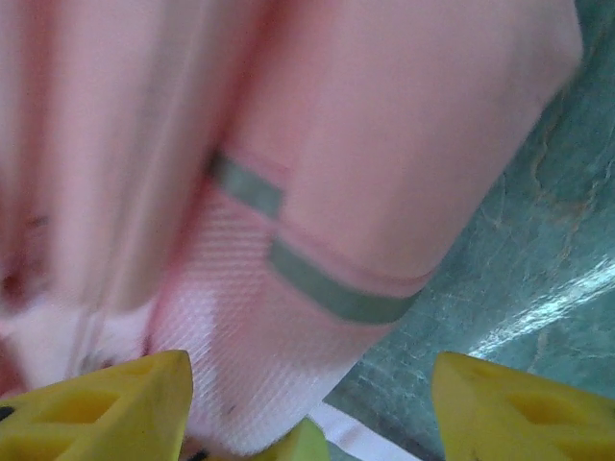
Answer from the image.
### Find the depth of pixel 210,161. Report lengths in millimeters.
Around 100 millimetres.

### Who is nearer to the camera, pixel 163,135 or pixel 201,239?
Pixel 163,135.

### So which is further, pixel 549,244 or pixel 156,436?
Pixel 549,244.

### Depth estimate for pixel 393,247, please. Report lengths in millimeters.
Around 82 millimetres.

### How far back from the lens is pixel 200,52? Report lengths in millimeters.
Around 77 millimetres.

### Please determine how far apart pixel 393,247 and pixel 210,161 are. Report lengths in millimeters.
Around 53 millimetres.

